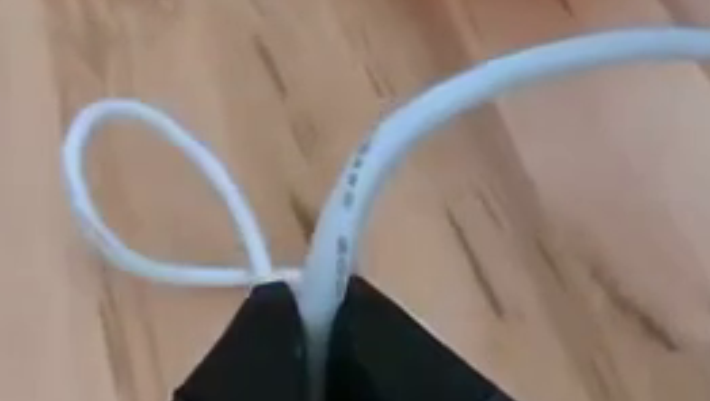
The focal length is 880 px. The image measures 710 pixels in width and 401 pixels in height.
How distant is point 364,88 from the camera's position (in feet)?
0.883

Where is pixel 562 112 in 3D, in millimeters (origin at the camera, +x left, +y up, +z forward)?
(-65, 28, 291)

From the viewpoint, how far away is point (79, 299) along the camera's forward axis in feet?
0.680

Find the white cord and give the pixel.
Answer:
(497, 79)

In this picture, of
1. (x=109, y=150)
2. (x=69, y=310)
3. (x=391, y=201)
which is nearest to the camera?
(x=69, y=310)

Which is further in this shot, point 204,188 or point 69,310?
point 204,188

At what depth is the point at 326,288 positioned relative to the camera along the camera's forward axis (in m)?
0.099

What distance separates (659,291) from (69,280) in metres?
0.166

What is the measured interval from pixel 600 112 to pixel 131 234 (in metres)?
0.159

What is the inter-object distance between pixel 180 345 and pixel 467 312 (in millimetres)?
78

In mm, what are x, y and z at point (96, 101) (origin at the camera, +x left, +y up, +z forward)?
(72, 27, 236)

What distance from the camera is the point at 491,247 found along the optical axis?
0.255m

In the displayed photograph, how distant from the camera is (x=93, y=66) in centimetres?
24.1

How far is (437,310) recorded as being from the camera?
9.43 inches

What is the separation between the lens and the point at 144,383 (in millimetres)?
203

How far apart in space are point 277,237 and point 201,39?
6.8 cm

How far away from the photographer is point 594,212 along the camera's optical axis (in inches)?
10.80

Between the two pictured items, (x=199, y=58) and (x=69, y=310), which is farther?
(x=199, y=58)
